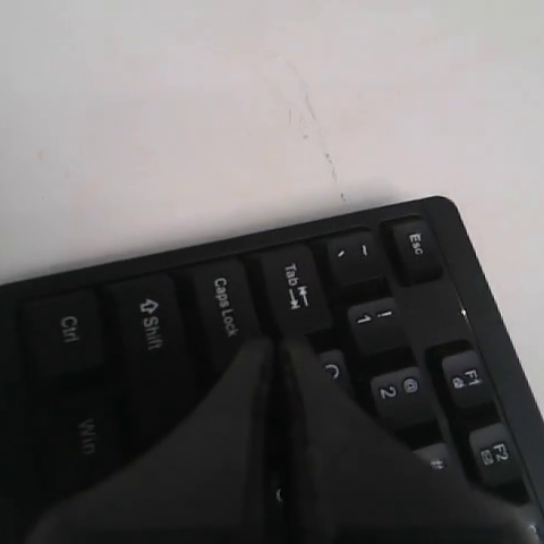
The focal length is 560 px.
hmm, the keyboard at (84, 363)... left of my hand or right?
Left.
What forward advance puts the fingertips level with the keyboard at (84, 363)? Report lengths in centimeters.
1.4cm.
